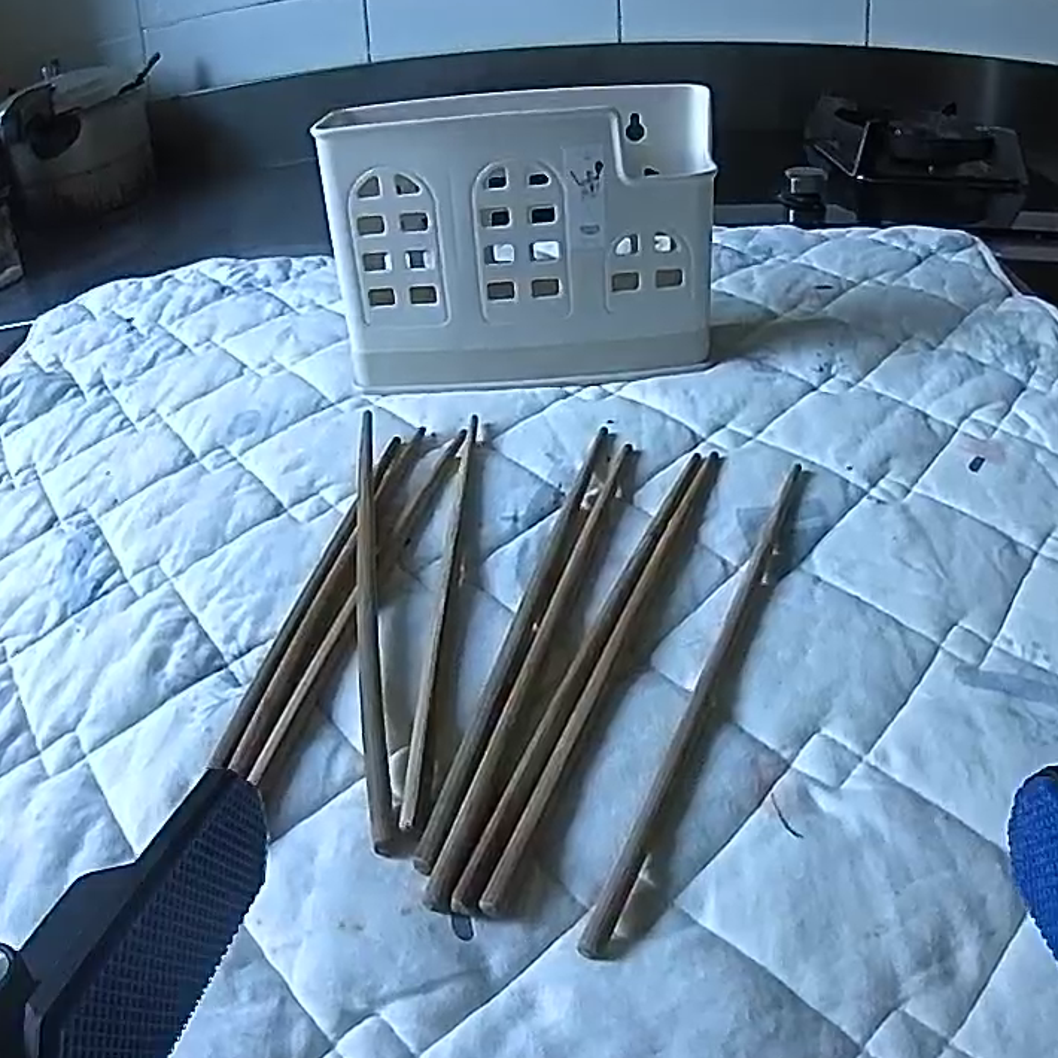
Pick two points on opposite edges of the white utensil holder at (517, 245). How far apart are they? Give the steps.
Real size: about 18.9 cm
Opposite edges: (334, 251), (710, 226)
Size in the image = sqrt((710 - 334)^2 + (251 - 226)^2) = 377 px
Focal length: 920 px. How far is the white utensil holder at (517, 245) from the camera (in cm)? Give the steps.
Distance = focal length * real size / size in the image = 920 * 18.9 / 377 = 46.1 cm
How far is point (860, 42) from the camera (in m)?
1.089
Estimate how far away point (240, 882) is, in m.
0.099
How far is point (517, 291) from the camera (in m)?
0.445
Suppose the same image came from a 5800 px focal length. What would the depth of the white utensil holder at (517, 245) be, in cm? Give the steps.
Distance = focal length * real size / size in the image = 5800 * 18.9 / 377 = 290.8 cm
